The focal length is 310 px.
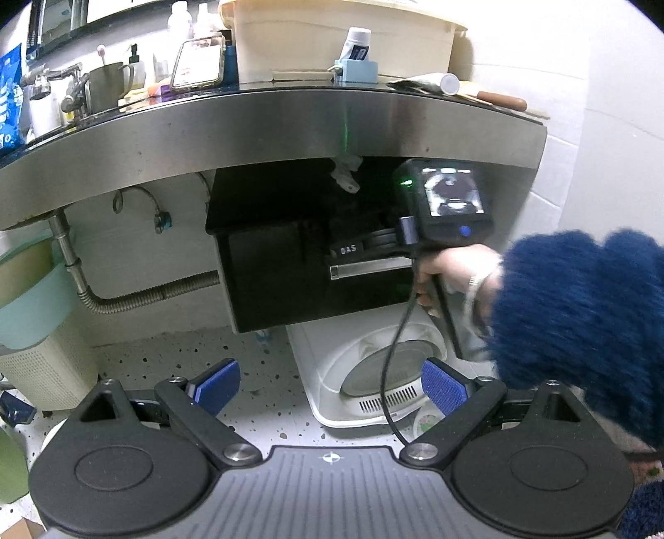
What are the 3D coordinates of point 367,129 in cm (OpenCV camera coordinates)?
(3.5, -16.1, 28.3)

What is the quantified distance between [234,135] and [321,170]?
0.892 feet

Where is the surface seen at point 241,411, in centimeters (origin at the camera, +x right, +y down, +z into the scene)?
(-26.2, 35.5, 81.1)

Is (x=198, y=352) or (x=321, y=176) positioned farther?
(x=198, y=352)

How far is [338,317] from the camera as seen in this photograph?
63.0 cm

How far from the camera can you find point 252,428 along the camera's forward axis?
772mm

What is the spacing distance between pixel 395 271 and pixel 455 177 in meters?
0.276

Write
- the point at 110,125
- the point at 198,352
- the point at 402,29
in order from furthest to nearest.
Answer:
the point at 198,352
the point at 402,29
the point at 110,125

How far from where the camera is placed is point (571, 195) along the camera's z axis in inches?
12.93

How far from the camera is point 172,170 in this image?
0.252 meters

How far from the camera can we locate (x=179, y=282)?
0.694m

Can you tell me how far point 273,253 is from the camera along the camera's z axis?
16.71 inches

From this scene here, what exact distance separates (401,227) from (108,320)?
1.084 m

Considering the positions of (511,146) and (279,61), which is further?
(279,61)

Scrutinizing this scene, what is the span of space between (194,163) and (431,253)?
0.755 ft

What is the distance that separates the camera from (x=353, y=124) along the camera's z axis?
0.906ft

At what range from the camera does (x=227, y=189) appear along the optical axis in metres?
0.465

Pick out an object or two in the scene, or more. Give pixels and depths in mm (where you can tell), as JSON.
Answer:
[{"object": "beige tub", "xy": [340, 37], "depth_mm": 372}, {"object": "steel counter", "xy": [265, 124], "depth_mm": 254}, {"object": "bin", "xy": [37, 353]}, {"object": "blue fleece sleeve", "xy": [581, 314]}, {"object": "white floor appliance", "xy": [373, 365], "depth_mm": 620}, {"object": "metal cup", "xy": [106, 84], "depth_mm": 442}]
